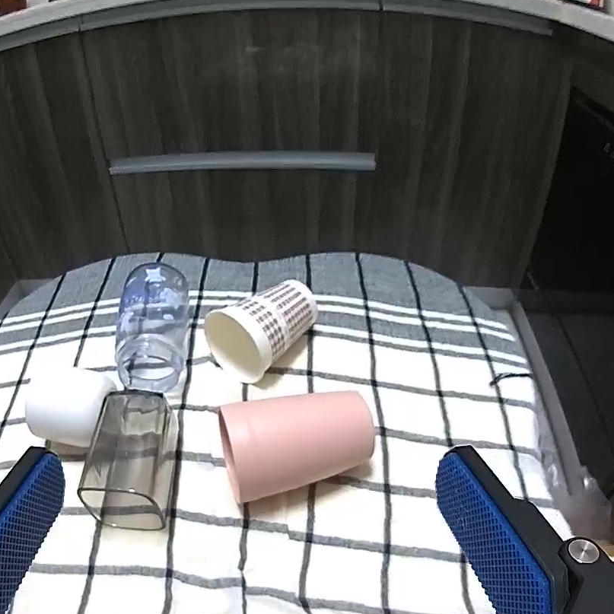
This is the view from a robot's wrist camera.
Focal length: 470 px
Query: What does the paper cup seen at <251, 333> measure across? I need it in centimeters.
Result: About 5.9 cm across.
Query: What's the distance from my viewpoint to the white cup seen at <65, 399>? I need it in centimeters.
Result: That's 34.8 cm.
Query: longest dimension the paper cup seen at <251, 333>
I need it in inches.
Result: It's about 4.2 in long.
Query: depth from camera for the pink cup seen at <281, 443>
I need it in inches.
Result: The pink cup seen at <281, 443> sits about 12.1 in away.
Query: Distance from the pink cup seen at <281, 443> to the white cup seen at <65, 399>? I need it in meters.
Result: Approximately 0.173 m.
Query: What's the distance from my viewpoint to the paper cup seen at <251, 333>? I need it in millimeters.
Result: It's about 387 mm away.
